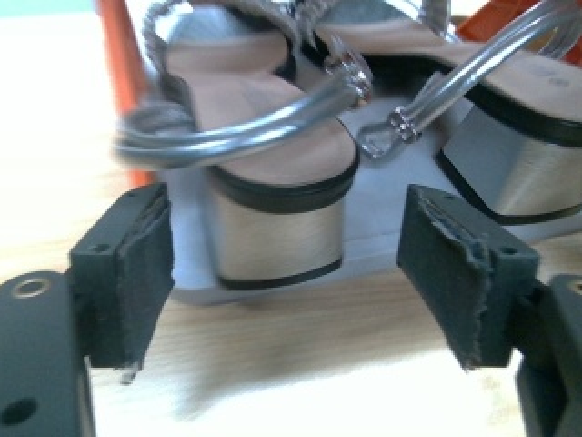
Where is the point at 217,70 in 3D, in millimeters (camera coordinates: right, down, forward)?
(-42, -84, 221)

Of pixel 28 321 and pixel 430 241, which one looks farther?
pixel 430 241

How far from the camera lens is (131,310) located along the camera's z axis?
7.6cm

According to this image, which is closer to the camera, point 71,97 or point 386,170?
point 386,170

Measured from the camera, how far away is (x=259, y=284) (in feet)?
0.457

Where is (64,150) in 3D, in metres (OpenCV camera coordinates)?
(-0.125, -0.038, 0.208)

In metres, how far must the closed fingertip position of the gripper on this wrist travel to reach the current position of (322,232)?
0.030

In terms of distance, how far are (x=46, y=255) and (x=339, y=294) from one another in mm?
127

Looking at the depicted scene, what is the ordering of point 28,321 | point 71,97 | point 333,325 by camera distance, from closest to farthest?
point 28,321, point 333,325, point 71,97

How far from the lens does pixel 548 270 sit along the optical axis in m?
0.183

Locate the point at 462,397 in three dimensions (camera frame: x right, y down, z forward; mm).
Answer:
(60, 63, 143)

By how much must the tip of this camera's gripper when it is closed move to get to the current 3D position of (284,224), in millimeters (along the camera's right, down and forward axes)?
(1, 7, 15)

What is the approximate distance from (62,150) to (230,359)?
151 millimetres

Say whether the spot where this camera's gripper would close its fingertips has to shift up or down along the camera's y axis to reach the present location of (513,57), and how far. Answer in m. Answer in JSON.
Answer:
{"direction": "up", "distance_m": 0.067}

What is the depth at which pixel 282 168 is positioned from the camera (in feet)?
0.385

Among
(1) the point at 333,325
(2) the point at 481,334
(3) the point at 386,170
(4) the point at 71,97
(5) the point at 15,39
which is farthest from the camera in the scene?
(5) the point at 15,39

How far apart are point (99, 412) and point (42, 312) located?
8.7cm

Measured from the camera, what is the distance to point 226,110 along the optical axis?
5.52 inches

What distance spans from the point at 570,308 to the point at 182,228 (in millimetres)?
138

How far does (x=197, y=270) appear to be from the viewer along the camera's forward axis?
0.511 feet

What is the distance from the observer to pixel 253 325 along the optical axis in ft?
0.504

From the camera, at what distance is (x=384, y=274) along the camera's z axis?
17.4 cm

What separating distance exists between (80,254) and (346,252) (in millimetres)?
116

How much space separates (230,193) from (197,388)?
0.072 metres

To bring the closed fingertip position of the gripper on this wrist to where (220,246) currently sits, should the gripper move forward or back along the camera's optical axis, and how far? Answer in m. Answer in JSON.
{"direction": "forward", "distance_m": 0.026}

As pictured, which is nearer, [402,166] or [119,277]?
[119,277]

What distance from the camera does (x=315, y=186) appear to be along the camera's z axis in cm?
11.6
